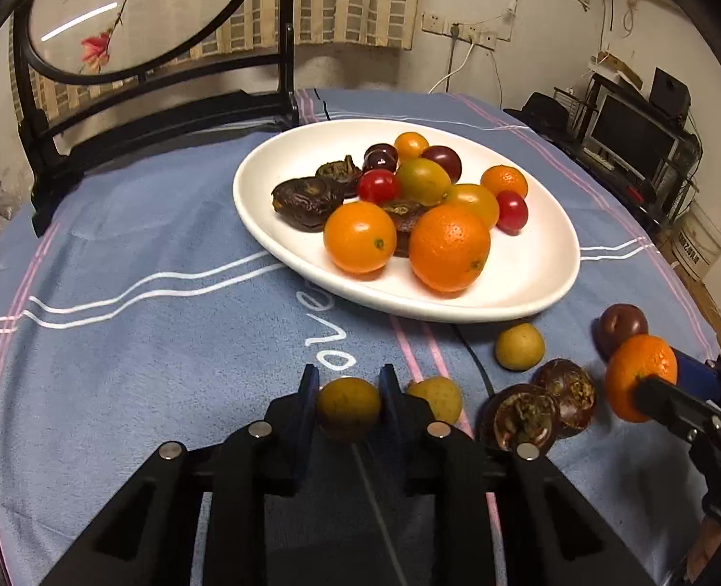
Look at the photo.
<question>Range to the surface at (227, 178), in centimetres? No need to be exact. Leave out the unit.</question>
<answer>24</answer>
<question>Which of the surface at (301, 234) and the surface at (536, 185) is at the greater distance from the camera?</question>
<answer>surface at (536, 185)</answer>
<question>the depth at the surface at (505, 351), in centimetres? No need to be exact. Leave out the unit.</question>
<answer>13</answer>
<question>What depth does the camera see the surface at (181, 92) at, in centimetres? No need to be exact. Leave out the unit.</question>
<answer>67</answer>
